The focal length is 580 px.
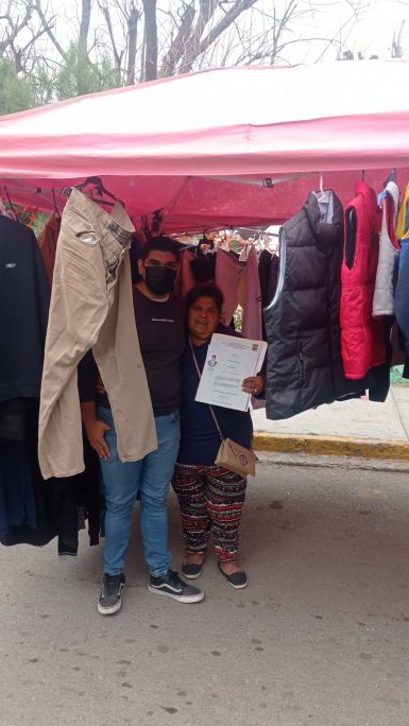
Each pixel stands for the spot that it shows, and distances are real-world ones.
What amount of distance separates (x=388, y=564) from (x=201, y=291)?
1977 mm

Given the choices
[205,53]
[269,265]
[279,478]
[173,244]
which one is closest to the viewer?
[173,244]

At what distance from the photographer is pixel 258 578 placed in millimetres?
3309

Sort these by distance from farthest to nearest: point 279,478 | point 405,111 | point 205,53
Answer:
point 205,53 → point 279,478 → point 405,111

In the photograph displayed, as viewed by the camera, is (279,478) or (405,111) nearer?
(405,111)

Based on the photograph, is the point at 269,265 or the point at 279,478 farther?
the point at 279,478

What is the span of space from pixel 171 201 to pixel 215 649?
98.3 inches

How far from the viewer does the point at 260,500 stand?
4453 mm

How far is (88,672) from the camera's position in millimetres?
2519

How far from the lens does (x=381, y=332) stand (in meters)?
2.54

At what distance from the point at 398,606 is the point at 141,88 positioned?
9.79 ft

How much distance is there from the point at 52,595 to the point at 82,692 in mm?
804

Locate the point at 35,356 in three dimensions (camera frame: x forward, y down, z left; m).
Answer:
(2.45, -0.03, 0.71)

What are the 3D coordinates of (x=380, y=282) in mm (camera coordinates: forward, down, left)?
(2236, -307, -676)

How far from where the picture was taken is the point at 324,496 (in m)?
4.56

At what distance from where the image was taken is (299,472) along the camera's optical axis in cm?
513

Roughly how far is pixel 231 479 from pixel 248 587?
613 millimetres

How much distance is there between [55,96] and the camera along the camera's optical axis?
28.3ft

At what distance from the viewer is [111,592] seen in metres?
3.00

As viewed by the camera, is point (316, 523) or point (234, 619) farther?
point (316, 523)

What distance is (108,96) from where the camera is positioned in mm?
2924

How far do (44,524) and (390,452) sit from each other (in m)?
3.63

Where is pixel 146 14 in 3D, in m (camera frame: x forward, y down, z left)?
(10.21, -6.10, 1.02)
